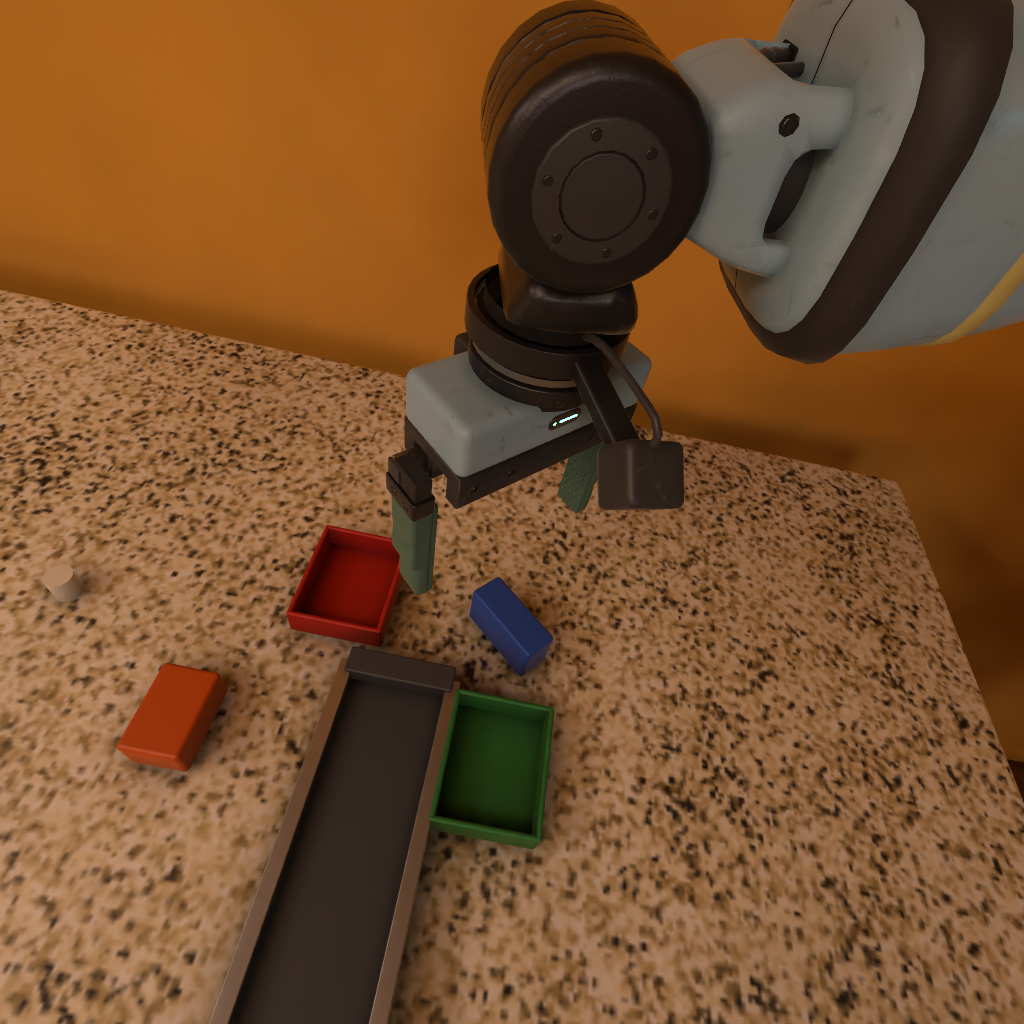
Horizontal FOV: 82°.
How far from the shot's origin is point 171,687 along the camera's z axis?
1.305 feet

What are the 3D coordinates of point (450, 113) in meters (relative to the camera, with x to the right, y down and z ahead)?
(-0.058, -0.376, 0.554)

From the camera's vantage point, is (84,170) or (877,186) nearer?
(877,186)

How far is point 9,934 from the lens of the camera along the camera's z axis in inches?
12.98

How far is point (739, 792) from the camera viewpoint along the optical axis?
44.0 centimetres

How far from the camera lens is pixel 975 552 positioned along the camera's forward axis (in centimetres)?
89.3

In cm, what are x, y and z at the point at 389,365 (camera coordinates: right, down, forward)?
(-16.4, -19.6, 78.6)

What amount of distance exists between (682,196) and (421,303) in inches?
22.67

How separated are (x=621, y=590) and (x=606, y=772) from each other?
0.16m

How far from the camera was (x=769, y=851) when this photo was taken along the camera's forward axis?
0.42 meters

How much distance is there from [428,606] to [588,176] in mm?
385

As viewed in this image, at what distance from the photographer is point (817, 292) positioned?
193mm

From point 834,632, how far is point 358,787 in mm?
436

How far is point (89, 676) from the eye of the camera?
423 millimetres

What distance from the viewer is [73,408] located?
580mm

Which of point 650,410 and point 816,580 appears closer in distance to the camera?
point 650,410

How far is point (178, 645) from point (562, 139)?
44.1cm

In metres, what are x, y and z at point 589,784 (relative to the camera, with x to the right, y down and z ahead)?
(0.056, 0.198, 0.427)

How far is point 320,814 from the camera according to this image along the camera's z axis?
1.235 ft

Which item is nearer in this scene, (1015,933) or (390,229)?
(1015,933)

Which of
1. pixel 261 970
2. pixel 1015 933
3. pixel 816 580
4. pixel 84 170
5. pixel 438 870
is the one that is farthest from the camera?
pixel 84 170

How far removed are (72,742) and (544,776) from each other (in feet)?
1.05

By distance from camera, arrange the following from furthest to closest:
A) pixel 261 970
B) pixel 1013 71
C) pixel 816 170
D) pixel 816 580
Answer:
pixel 816 580
pixel 261 970
pixel 816 170
pixel 1013 71
